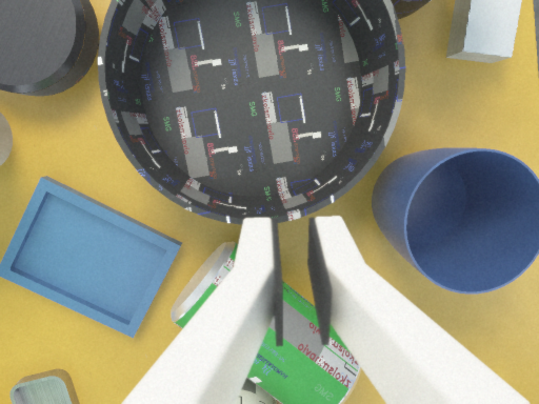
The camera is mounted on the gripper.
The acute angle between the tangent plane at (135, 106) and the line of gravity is 4 degrees.
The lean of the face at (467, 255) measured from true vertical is 4 degrees.
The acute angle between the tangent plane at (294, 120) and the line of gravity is 90 degrees.
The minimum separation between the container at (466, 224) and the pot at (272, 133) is 2.2 centimetres.
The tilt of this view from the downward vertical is 9 degrees.
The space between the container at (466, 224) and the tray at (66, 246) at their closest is 14.0 centimetres.
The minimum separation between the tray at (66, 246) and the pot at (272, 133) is 4.2 centimetres.
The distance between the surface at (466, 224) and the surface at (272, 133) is 15.7 centimetres.
